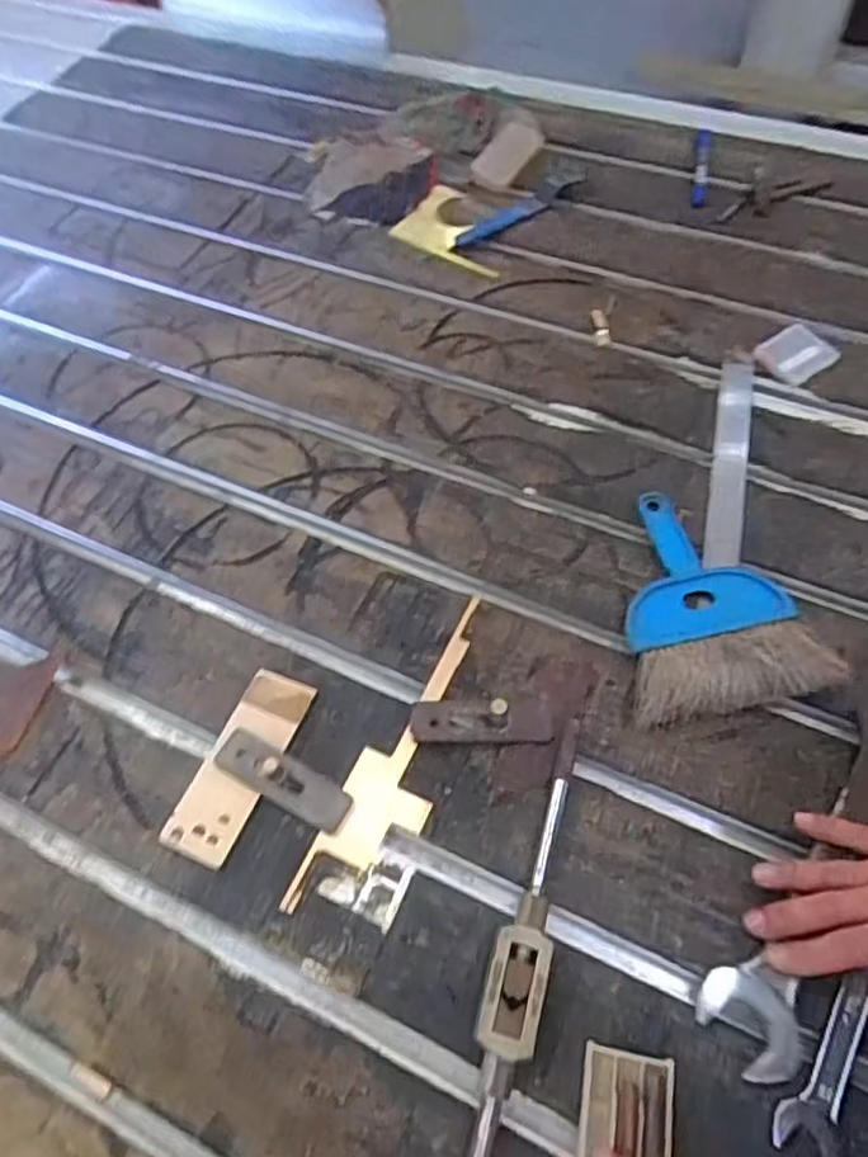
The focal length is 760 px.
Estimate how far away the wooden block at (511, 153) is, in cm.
87.6
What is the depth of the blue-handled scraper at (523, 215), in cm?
82.7
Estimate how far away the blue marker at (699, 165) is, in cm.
85.8
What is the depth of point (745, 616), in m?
0.558
